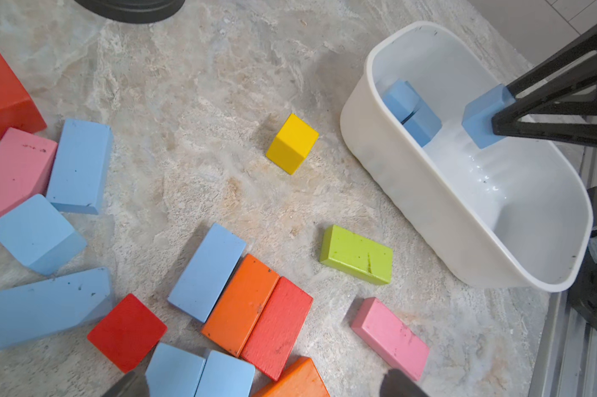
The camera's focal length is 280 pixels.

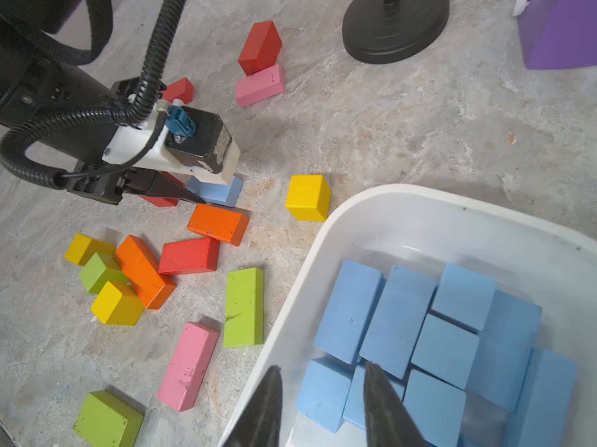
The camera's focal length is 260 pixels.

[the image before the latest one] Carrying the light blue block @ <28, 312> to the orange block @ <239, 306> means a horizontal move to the right in the frame.
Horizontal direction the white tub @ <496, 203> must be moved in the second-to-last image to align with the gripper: left.
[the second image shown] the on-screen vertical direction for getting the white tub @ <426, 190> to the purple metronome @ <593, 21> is up
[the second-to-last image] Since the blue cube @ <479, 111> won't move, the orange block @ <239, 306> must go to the right in the image to meet it.
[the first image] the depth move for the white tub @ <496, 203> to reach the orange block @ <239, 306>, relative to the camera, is closer
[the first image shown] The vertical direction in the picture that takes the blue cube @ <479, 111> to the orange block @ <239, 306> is down.
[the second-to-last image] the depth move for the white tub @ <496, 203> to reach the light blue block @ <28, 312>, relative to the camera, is closer
